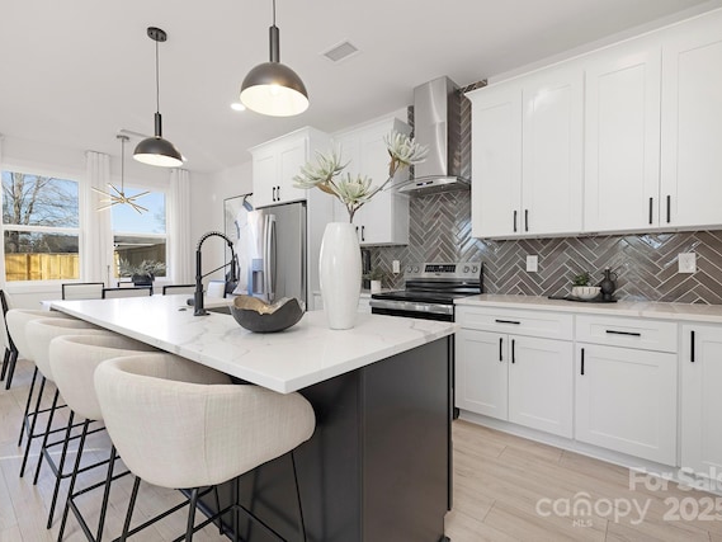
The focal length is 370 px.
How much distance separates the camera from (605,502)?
72.1 inches

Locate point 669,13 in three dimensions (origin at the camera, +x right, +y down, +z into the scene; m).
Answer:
(1.94, -1.62, 2.36)

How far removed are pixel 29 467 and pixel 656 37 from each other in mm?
4385

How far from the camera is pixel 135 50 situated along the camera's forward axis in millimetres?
2637

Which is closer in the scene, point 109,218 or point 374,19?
point 374,19

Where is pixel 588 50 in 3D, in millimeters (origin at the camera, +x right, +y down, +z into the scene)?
(1653, -1611, 2720)

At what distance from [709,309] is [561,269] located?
0.87 m

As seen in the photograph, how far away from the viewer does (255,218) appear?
163 inches

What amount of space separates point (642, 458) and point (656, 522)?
446mm

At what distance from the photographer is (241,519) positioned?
1.49 m

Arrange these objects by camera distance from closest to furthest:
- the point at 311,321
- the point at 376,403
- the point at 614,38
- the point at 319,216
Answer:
the point at 376,403, the point at 311,321, the point at 614,38, the point at 319,216

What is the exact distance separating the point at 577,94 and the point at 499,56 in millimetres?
719

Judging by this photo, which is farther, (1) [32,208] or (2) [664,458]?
(1) [32,208]

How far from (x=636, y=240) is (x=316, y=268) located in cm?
269

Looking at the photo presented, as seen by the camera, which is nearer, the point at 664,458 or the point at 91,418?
the point at 91,418

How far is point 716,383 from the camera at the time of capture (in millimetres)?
1864

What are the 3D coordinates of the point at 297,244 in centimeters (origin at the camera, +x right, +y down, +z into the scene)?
(-66, -27, 377)

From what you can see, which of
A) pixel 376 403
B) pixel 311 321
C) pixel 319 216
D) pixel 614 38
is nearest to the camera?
pixel 376 403

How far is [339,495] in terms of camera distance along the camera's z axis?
1156 millimetres

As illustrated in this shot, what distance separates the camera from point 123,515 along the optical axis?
1703mm

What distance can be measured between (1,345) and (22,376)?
78 cm

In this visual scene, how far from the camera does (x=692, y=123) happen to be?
2.09m

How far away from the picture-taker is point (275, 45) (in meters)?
1.70
